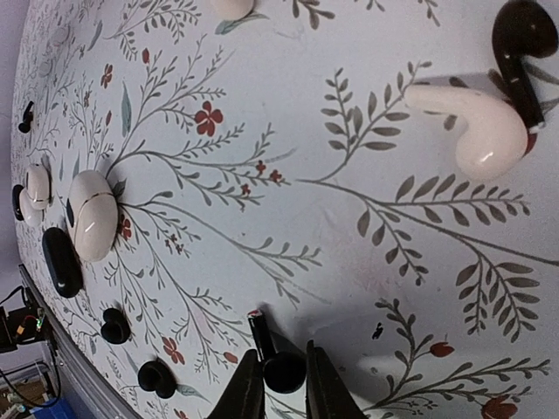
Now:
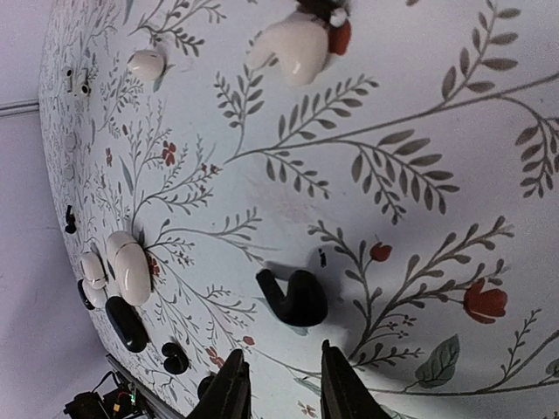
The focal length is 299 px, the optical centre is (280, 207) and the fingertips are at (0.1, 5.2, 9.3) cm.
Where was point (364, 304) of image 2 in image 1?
[397, 381]
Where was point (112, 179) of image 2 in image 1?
[101, 103]
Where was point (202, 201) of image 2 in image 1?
[237, 201]
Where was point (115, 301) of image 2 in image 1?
[56, 235]
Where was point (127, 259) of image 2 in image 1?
[95, 211]
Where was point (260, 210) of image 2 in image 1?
[324, 255]
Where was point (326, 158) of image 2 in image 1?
[440, 249]
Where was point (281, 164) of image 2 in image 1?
[382, 226]
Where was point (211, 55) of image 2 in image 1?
[339, 42]
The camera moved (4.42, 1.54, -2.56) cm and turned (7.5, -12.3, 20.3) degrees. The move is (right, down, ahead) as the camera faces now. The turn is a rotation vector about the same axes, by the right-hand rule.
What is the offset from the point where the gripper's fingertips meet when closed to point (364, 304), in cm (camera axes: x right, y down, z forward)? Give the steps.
Same point in image 1: (397, 381)
Lens distortion: too large to triangulate
Depth by eye ~ 8.6 cm
Right of the camera ~ 2.6 cm
Down from the camera ~ 3.0 cm
Offset = (right, down, depth) - fingertips = (2.6, 3.0, 8.6) - (0.1, 5.2, 9.3) = (2.5, -2.2, -0.7) cm
Between the fingers? no
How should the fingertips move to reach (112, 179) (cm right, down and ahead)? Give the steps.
Same point in image 1: (101, 103)
Lens distortion: too large to triangulate
Depth by eye ~ 21.1 cm
Right of the camera ~ -13.4 cm
Down from the camera ~ -2.2 cm
Offset = (right, down, depth) - fingertips = (-13.4, -2.2, 21.1) - (0.1, 5.2, 9.3) = (-13.5, -7.4, 11.8) cm
Between the fingers? no
